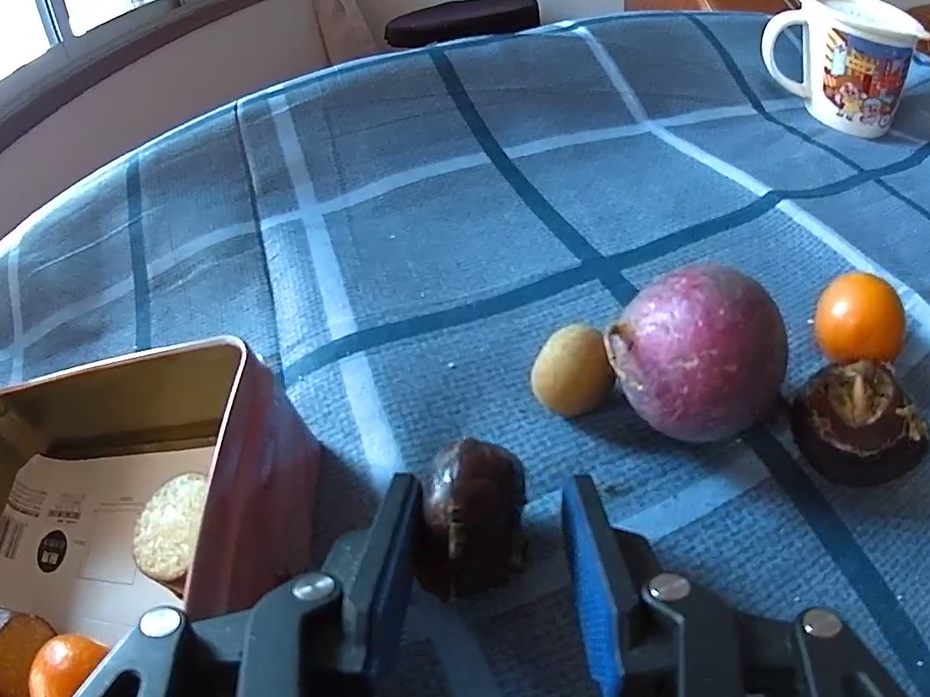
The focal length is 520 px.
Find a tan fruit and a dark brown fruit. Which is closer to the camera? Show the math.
Tan fruit: at (571, 370), depth ≈ 14.5 cm
Dark brown fruit: at (474, 517), depth ≈ 9.7 cm
Compare the depths: 9.7 < 14.5
Closer: dark brown fruit
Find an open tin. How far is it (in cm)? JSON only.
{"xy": [123, 364], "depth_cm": 13.5}
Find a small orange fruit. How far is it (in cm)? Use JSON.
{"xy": [861, 318], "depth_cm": 13.5}
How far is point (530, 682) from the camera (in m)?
0.104
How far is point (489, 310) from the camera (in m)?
0.196
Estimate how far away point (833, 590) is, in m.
0.105
